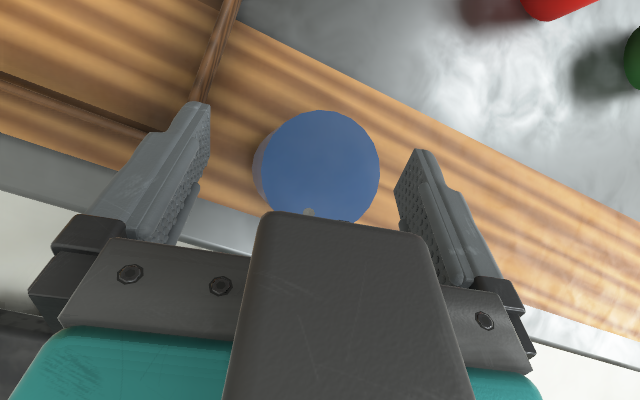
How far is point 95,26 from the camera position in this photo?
242 mm

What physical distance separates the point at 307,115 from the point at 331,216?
67 mm

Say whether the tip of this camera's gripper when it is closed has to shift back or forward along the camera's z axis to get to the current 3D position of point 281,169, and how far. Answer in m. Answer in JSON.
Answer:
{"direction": "forward", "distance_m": 0.044}

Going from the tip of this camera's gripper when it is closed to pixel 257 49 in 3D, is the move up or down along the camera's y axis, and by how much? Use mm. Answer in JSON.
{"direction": "up", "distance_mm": 105}

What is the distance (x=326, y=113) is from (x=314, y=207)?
60 millimetres

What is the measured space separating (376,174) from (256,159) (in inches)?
3.64

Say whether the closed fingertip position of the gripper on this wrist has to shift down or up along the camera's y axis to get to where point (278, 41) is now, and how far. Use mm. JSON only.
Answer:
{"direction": "up", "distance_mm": 113}

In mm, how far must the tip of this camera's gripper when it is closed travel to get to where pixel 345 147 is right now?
58

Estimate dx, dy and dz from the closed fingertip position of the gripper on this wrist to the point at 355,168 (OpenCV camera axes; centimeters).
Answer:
(2.8, 0.3, 5.7)

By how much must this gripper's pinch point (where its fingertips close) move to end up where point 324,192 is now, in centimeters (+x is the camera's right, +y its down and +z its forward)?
(0.7, 1.9, 5.3)

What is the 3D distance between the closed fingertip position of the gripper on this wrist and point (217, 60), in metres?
0.149

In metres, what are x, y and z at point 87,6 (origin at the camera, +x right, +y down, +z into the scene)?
(-0.173, -0.144, 0.239)

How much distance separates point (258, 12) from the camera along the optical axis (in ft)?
0.907

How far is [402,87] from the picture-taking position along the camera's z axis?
0.319 metres

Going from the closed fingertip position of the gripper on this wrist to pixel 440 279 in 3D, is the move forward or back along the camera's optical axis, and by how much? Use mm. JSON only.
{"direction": "back", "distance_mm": 45}

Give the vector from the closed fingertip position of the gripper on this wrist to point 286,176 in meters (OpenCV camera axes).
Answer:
(-0.017, 0.009, 0.045)

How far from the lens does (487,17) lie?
0.336 metres

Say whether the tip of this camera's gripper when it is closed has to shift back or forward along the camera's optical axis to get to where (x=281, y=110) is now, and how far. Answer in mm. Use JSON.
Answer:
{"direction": "forward", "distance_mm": 128}

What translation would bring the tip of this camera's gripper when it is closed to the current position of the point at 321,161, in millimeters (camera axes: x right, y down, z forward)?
(5, -1, 50)

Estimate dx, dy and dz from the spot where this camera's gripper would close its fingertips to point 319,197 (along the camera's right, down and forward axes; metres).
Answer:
(0.004, 0.022, 0.053)
